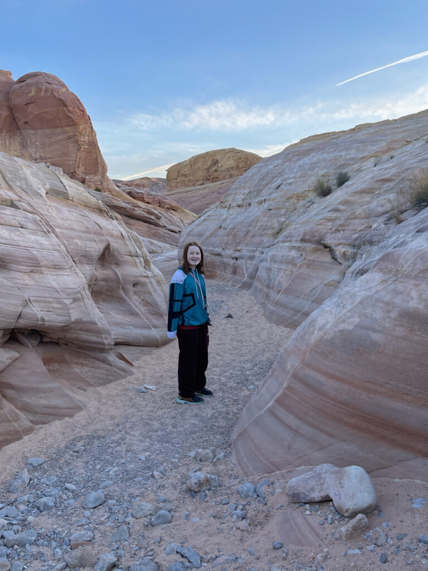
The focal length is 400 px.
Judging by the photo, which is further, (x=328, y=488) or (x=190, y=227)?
(x=190, y=227)

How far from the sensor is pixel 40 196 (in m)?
5.57

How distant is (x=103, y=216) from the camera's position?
22.2ft

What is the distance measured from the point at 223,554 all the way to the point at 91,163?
91.7ft

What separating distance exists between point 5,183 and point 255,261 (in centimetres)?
764

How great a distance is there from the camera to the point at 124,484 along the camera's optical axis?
311 cm

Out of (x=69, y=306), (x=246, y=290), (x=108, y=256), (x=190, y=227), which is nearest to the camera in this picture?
(x=69, y=306)

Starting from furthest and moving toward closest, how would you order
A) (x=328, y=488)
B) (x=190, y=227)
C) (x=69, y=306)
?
(x=190, y=227) > (x=69, y=306) > (x=328, y=488)

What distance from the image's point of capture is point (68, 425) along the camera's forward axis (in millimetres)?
4070

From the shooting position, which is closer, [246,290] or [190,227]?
[246,290]

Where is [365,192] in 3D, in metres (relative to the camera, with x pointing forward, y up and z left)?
(7.90, 1.85, -3.00)

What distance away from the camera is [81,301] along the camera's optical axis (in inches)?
196

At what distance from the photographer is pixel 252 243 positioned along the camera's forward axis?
12352mm

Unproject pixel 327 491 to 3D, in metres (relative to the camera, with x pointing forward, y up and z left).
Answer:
(2.32, -1.20, -0.66)

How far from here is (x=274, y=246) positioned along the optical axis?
10.3 metres

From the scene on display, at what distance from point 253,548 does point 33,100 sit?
30.9 m

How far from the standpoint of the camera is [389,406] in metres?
2.60

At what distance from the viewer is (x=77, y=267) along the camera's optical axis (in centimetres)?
532

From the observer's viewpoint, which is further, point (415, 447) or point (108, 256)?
point (108, 256)

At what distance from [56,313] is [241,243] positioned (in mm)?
9059

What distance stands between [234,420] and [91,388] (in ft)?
6.08

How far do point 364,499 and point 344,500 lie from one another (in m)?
0.10

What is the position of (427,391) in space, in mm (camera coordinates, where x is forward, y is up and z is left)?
(2510, -669, -1343)
